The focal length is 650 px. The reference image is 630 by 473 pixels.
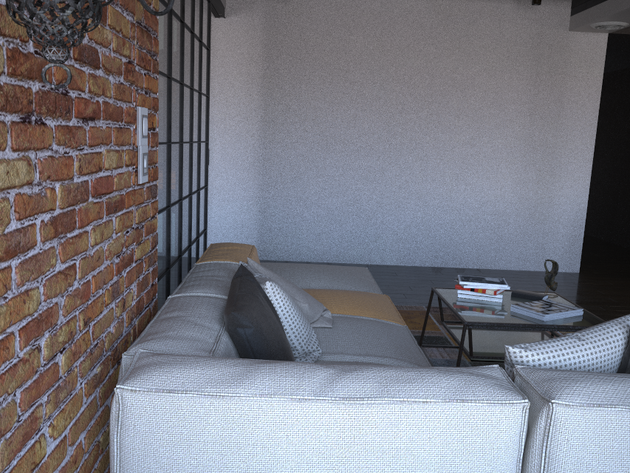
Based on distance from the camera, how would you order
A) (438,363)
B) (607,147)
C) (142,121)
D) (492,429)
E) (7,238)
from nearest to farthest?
(7,238) < (492,429) < (142,121) < (438,363) < (607,147)

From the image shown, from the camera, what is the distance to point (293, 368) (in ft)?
5.55

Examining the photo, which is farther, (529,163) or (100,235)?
(529,163)

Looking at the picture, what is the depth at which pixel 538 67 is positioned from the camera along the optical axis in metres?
6.59

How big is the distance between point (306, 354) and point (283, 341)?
0.32m

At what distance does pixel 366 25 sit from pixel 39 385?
225 inches

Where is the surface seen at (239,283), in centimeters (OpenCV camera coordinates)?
(-28, 17, 239)

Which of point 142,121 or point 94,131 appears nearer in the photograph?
point 94,131

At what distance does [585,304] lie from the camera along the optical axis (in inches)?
216

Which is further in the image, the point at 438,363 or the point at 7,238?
the point at 438,363

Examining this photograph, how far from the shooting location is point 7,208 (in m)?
1.21

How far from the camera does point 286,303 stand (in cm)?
247

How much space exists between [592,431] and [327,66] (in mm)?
5401

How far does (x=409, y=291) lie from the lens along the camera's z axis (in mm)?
5645

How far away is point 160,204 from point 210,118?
304cm

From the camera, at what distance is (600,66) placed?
21.7 feet

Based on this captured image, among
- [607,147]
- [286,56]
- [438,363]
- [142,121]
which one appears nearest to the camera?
[142,121]

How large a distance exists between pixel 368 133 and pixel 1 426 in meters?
5.71

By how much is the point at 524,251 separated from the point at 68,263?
5978mm

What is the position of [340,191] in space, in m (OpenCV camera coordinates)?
(0.26, -0.45, 6.71)

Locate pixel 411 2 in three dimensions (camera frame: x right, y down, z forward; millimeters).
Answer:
(940, -2271, 6458)

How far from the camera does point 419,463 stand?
1575 millimetres

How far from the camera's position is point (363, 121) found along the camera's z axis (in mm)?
6610
